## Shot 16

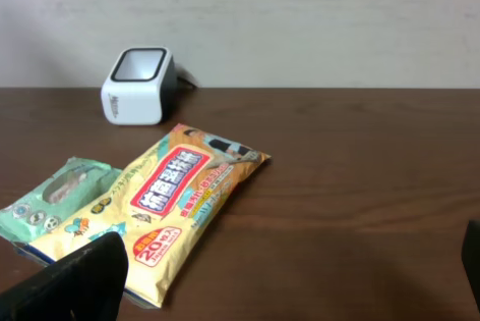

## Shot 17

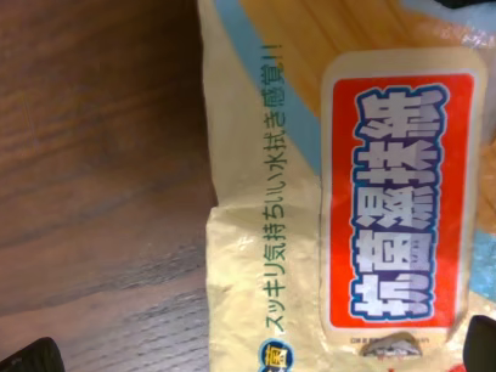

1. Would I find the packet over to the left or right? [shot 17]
right
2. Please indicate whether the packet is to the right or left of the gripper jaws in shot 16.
left
